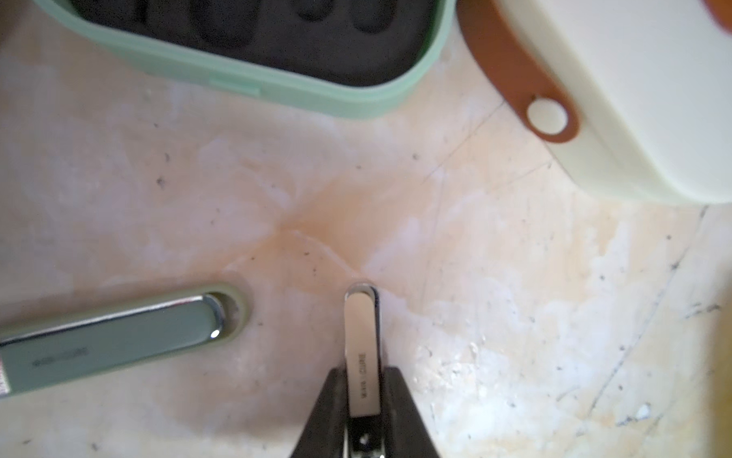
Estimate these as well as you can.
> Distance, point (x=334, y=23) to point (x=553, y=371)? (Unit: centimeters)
13.0 cm.
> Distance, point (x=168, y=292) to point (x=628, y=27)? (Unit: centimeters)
13.8 cm.
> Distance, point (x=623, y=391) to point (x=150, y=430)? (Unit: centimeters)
17.0 cm.
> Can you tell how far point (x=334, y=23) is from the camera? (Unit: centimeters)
7.2 cm.
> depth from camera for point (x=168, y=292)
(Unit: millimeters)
83 mm.
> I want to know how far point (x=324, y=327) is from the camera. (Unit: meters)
0.091 m.
